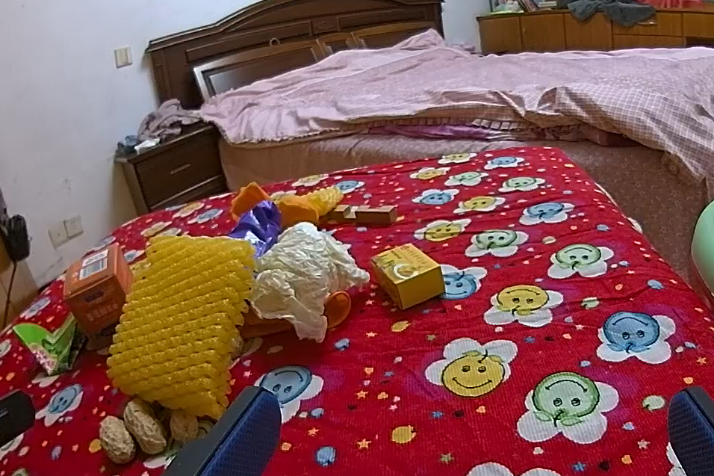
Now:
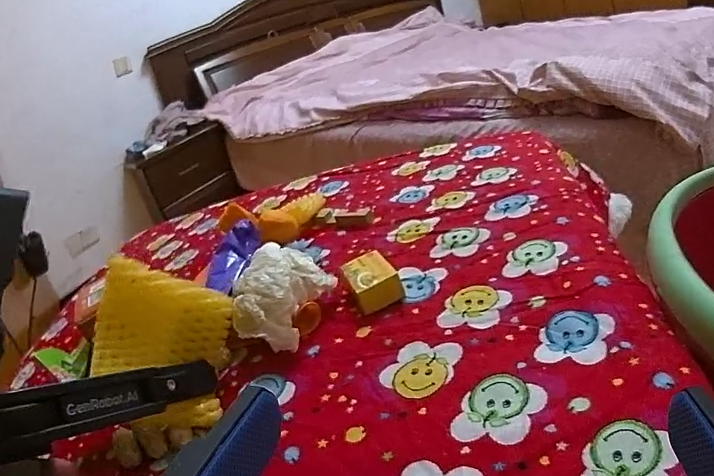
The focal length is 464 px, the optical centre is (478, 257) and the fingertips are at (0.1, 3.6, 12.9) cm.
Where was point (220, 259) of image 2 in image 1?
[238, 238]
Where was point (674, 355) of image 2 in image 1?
out of view
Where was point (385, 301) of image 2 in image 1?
[424, 296]
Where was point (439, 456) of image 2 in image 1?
[508, 457]
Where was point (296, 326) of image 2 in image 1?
[325, 315]
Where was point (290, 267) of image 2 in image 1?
[327, 249]
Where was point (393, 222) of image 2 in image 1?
[420, 221]
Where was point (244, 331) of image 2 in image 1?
[267, 311]
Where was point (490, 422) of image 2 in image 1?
[561, 421]
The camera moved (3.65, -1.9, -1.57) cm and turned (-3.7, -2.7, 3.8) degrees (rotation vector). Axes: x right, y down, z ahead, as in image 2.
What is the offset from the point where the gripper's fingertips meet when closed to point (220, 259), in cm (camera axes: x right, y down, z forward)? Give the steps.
Match in image 1: (238, 238)
Lens distortion: too large to triangulate
Depth ≈ 26.9 cm
Right of the camera ≈ -16.8 cm
Down from the camera ≈ 0.2 cm
From the fingertips = (right, down, depth) - fingertips = (-16.8, 0.2, 26.9) - (0.1, 3.6, 12.9) = (-16.9, -3.4, 14.0) cm
Between the fingers? no
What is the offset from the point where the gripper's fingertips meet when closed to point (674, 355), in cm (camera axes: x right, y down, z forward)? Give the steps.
Match in image 1: out of view, so can't triangulate
Depth ≈ 18.6 cm
Right of the camera ≈ 8.5 cm
Down from the camera ≈ 4.3 cm
From the fingertips = (right, down, depth) - fingertips = (8.5, 4.3, 18.6) - (0.1, 3.6, 12.9) = (8.4, 0.7, 5.7) cm
Between the fingers? no
